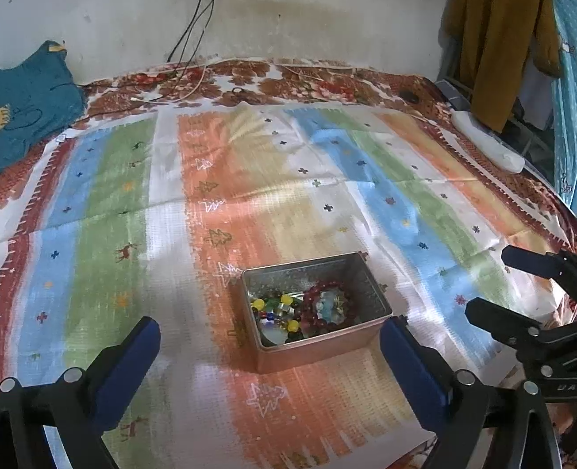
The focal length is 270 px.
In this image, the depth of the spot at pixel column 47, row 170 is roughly 17 inches.
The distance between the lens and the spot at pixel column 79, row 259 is 12 inches.
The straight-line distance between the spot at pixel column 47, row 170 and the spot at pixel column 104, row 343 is 20 inches.
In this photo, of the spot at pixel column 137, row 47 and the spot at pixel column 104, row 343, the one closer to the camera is the spot at pixel column 104, row 343.
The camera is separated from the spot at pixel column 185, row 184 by 18 inches.
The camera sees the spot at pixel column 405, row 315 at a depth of 12 inches.
